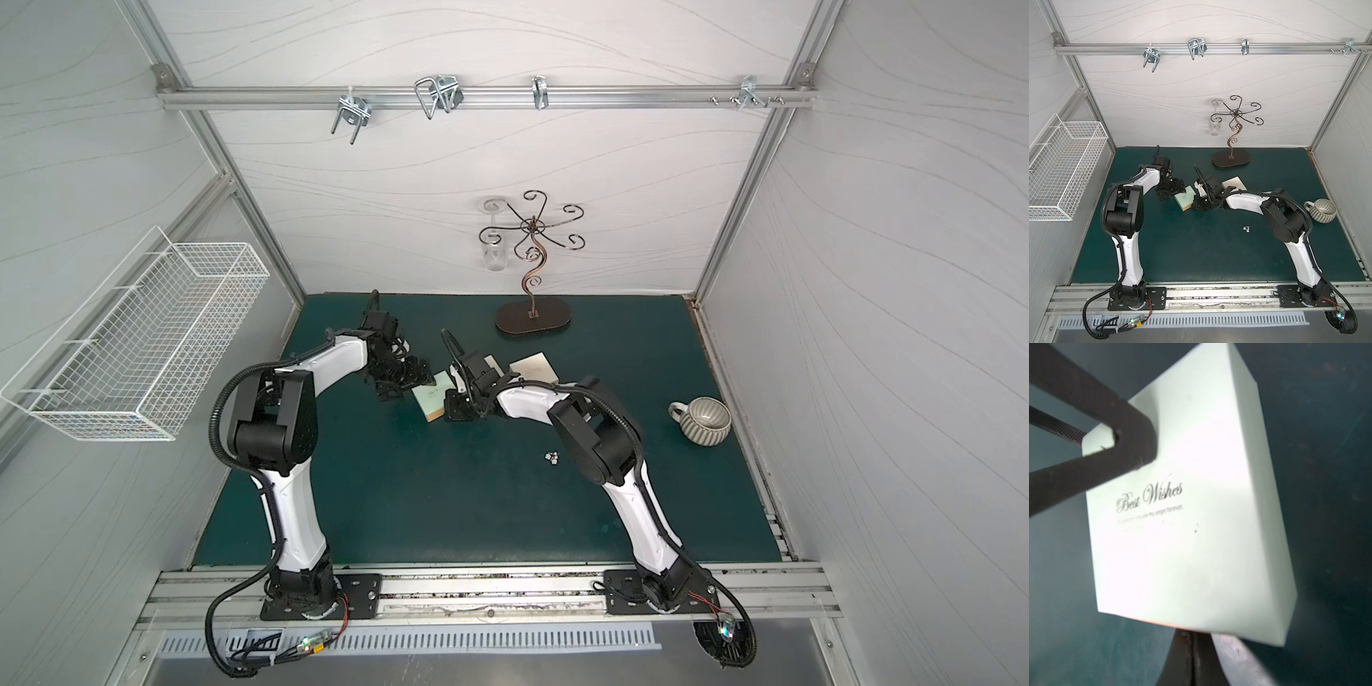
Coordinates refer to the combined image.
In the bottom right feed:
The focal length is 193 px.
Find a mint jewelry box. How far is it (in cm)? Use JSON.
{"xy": [1190, 521], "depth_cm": 7.2}
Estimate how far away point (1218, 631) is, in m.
0.06
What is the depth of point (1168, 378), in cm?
8.0
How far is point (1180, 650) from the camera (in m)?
0.07
